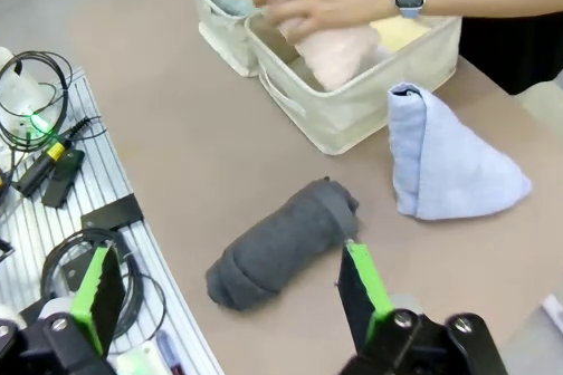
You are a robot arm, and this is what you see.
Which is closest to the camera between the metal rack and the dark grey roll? The dark grey roll.
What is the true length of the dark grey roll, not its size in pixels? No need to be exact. 8 in.
